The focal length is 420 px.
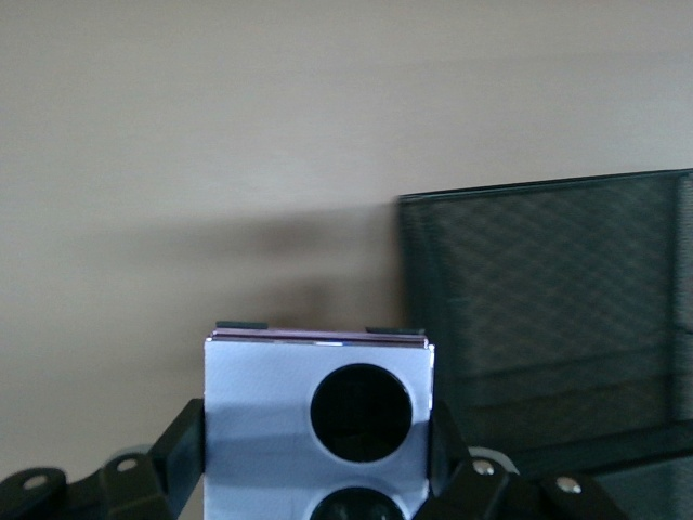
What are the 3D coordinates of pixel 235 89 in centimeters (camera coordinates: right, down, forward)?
(-8.1, -12.3, 29.7)

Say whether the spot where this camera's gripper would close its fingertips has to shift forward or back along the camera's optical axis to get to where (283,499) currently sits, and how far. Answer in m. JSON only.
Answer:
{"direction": "back", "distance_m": 0.027}

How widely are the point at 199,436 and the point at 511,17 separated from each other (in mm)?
349

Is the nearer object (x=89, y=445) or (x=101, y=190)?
(x=101, y=190)

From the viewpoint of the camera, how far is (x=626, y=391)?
1.206 ft

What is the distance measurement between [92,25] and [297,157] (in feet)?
0.528

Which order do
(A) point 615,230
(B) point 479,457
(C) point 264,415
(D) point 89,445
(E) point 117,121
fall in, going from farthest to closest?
(A) point 615,230, (D) point 89,445, (E) point 117,121, (C) point 264,415, (B) point 479,457

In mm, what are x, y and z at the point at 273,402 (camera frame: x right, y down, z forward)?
(-25, 46, 136)

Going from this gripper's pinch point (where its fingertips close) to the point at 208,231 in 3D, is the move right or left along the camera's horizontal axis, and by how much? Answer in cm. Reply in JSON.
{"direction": "left", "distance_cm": 9.2}

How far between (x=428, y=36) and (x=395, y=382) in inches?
10.85

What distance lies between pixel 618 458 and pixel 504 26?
0.383 metres

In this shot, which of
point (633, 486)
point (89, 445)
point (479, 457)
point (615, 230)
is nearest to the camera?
point (479, 457)

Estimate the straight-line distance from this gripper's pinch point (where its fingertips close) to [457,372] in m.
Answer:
0.209

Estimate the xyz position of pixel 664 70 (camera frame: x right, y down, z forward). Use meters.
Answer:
(0.257, -0.155, 0.338)

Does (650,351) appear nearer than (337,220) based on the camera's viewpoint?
No

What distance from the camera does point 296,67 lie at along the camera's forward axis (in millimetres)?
301

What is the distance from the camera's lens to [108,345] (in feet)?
1.007

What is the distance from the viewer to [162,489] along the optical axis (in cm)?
11.3

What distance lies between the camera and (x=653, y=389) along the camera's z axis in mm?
371

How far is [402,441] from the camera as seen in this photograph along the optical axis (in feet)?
0.444

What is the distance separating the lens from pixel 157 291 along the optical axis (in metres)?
0.307

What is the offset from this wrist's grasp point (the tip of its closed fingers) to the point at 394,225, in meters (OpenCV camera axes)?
(0.046, -0.087, 0.160)

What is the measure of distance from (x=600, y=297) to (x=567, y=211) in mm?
81

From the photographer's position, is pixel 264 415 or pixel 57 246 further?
pixel 57 246

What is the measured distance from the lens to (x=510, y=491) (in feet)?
0.340

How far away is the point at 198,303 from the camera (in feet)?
1.024

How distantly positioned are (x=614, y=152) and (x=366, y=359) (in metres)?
0.321
